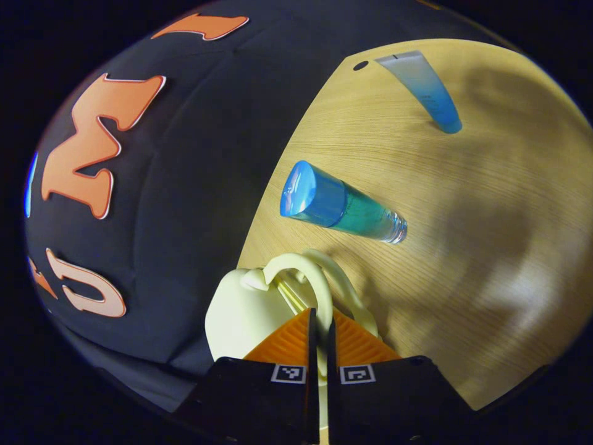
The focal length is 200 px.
Q: how about the small pale yellow suitcase at (x=240, y=309), is it farther than 8 centimeters from the camera
A: Yes
Q: I'd like the distance from the camera to the wooden table at (x=480, y=185). Give it in cm.
A: 13.5 centimeters
Q: How far away from the viewer does point (x=185, y=197) sit in cm?
A: 43.0 centimeters
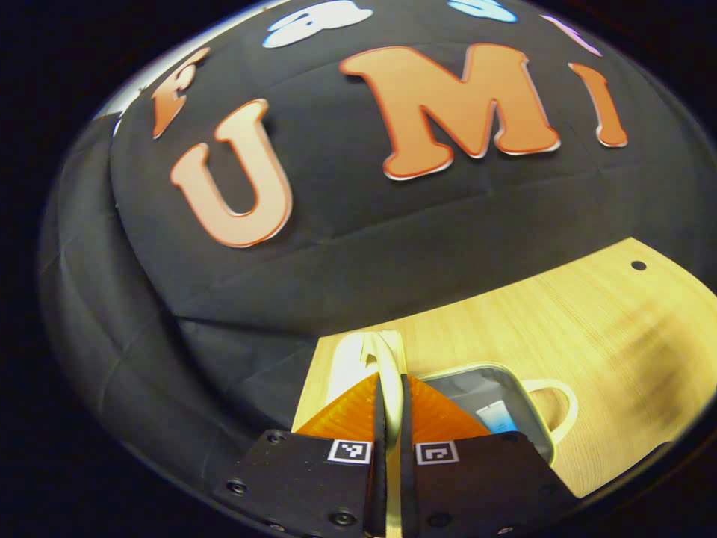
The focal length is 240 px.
Q: how about point (x=371, y=424), is it farther than 3 centimeters from the camera
A: Yes
Q: I'd like the distance from the camera to point (x=525, y=360). Give it in cm.
A: 38.1 centimeters
Q: How far away from the viewer does point (x=278, y=299) sit in cm?
A: 61.0 centimeters
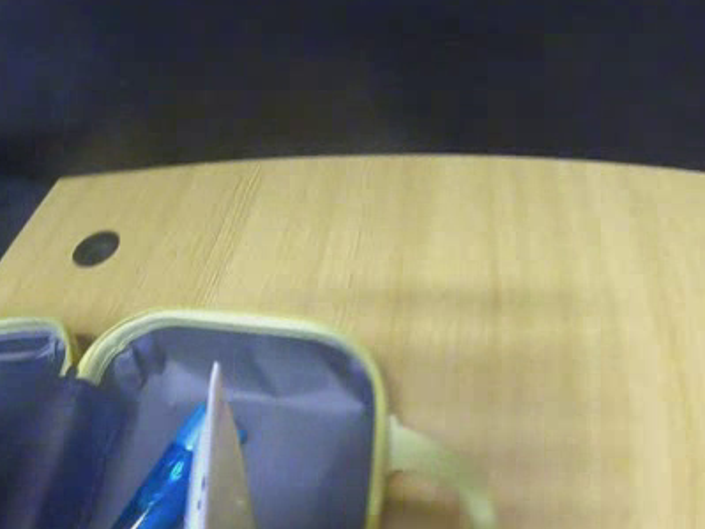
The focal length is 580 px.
Q: how about the table at (x=667, y=437), is it farther than 20 centimeters from the camera
A: Yes
Q: I'd like the distance from the camera to point (x=638, y=142). Give it in cm.
A: 49.3 centimeters
Q: How far away from the viewer does point (x=483, y=245) sit in cm?
A: 49.7 centimeters
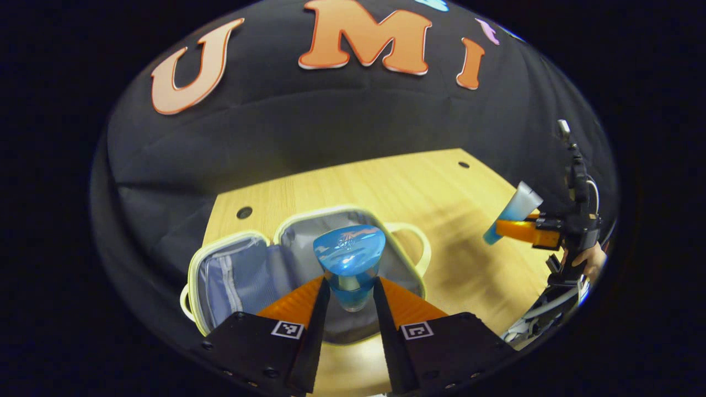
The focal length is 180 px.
Q: how about the suitcase at (x=309, y=264), is it farther than 70 centimeters from the camera
A: No
Q: I'd like the distance from the camera to the bottle at (x=349, y=259). Give it in cm.
A: 9.0 centimeters
Q: How far away from the viewer does point (x=222, y=182) sit in cm?
A: 46.9 centimeters
